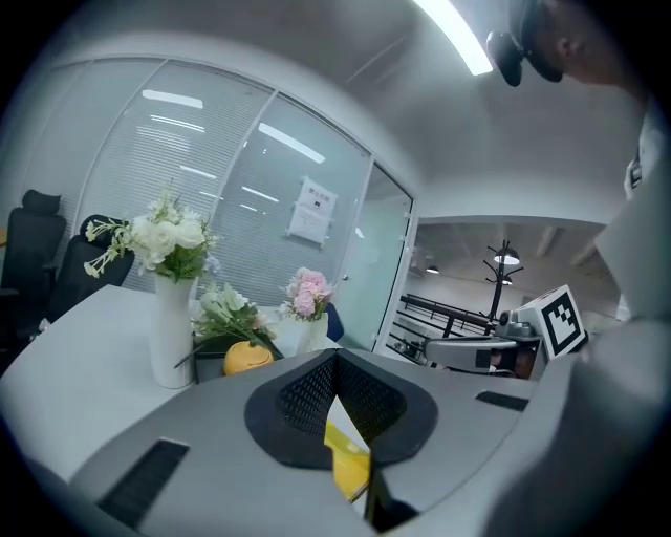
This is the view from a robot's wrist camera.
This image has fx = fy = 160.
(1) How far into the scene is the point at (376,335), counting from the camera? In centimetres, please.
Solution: Depth: 206.3 centimetres.
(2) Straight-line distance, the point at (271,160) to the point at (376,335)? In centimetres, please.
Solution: Straight line: 227.8 centimetres.
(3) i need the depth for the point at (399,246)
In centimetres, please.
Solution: It's 208.9 centimetres away.
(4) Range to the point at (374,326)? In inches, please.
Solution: The depth is 80.7 inches.
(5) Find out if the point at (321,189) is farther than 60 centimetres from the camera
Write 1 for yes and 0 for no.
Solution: 1
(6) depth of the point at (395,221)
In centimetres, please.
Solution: It's 200.1 centimetres away.
